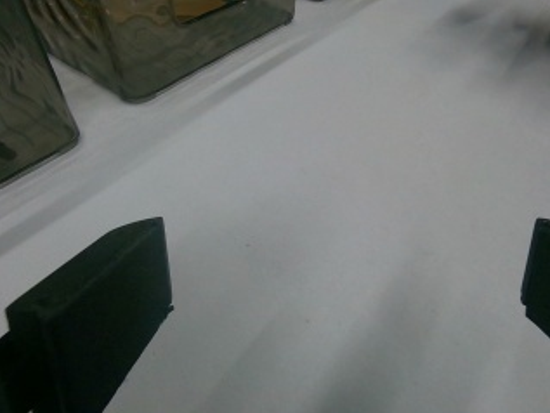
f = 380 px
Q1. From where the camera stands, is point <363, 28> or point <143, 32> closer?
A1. point <143, 32>

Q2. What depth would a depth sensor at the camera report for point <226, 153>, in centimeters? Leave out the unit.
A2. 19.2

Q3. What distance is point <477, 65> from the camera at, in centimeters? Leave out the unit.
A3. 26.4

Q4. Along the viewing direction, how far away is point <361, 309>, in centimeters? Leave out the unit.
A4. 14.3

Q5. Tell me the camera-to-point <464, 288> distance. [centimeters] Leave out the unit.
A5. 15.0

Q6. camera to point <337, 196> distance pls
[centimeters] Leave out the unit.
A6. 17.8

